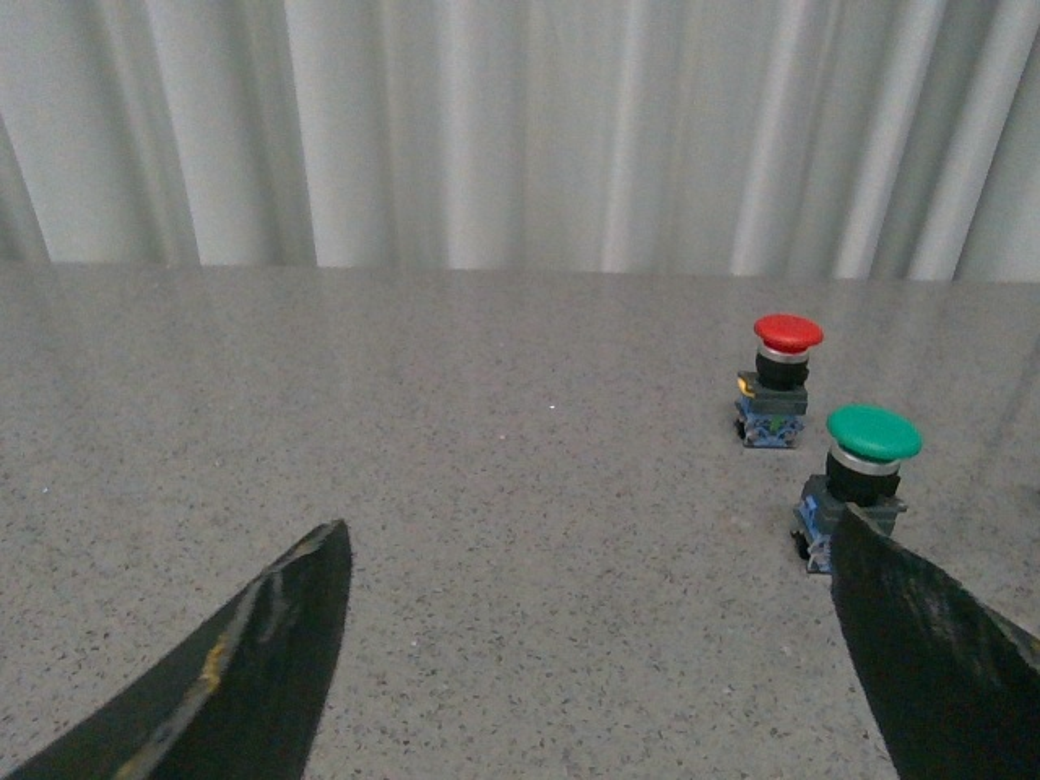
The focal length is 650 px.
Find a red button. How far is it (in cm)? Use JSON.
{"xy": [788, 333], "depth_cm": 36.3}
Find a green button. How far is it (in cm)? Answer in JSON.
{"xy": [868, 431], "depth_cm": 27.0}
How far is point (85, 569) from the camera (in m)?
0.304
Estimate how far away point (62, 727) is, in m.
0.234
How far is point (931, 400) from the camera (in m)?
0.452
